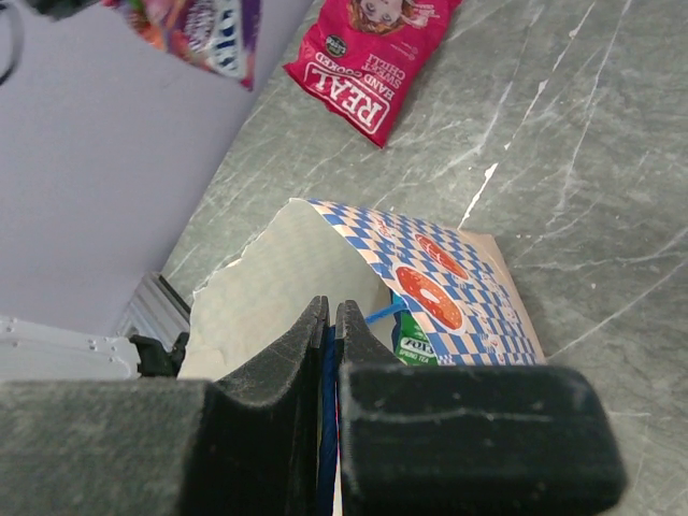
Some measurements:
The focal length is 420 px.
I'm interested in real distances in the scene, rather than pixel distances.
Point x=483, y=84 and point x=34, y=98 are 25.0 inches apart.
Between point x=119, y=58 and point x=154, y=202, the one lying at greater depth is point x=154, y=202.
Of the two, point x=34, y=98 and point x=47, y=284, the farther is point x=47, y=284.
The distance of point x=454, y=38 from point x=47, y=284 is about 30.8 inches.
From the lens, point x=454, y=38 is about 23.6 inches away.
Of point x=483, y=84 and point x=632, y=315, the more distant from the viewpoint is point x=483, y=84.
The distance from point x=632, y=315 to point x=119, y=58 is 30.5 inches.
